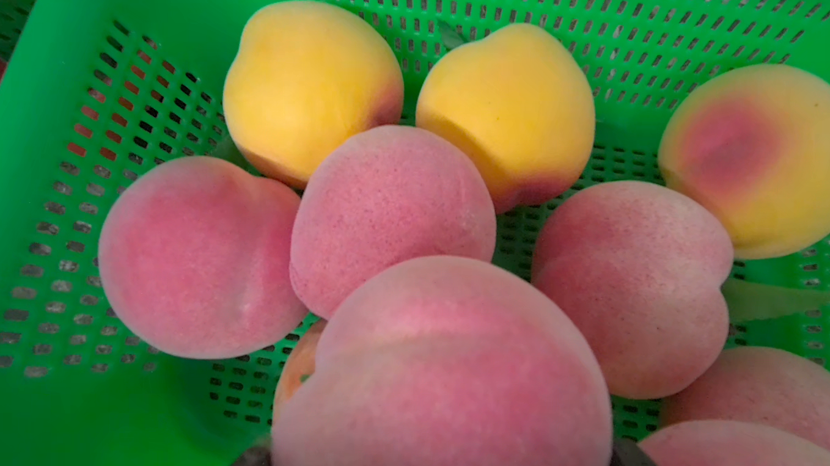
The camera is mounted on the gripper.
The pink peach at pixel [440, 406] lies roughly 2.9cm from the fingertips.
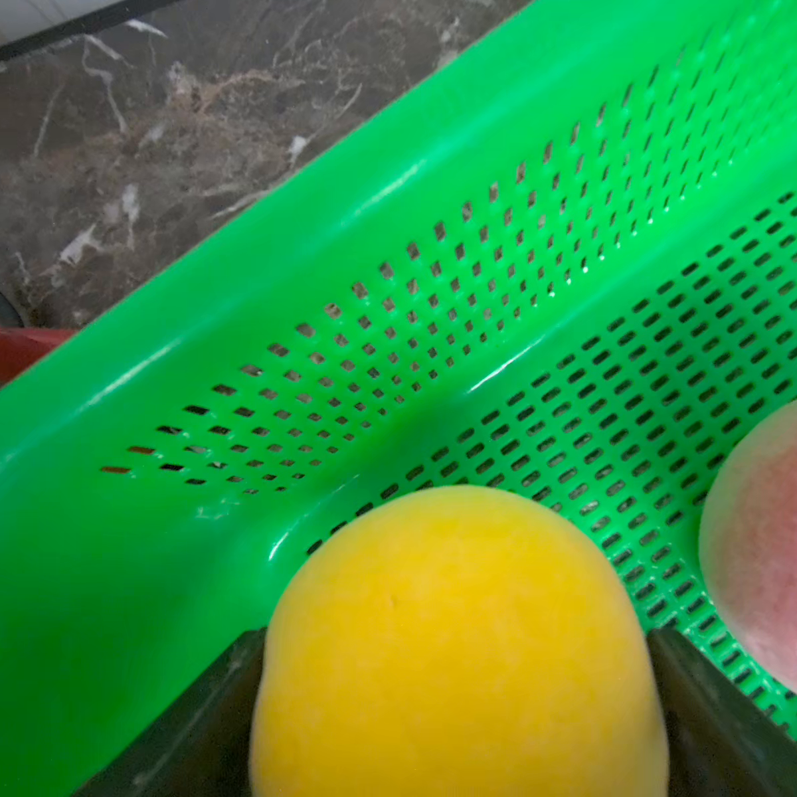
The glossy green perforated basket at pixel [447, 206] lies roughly 8.8cm from the fingertips.
